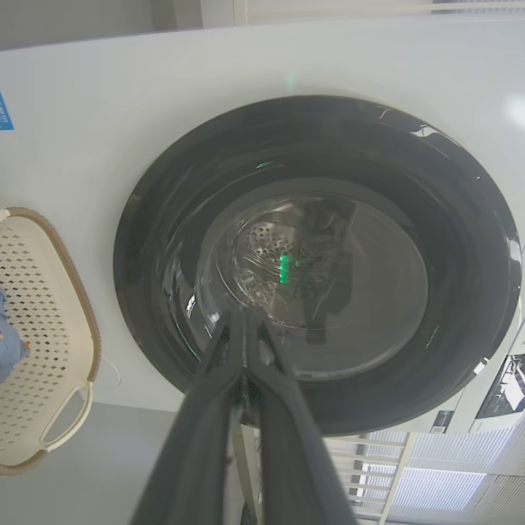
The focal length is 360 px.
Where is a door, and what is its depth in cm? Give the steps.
Position in the image: (151, 241)
Edge pixels: (127, 201), (511, 318)
Size in pixels = √((511 - 127)² + (318 - 201)²) = 401 px
True size ≈ 44.9 cm
Depth = focal length × true size / size in pixels = 360 × 44.9 / 401 = 40.3 cm
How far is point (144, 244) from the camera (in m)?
0.41
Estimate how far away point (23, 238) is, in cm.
45.2
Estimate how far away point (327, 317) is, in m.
0.54
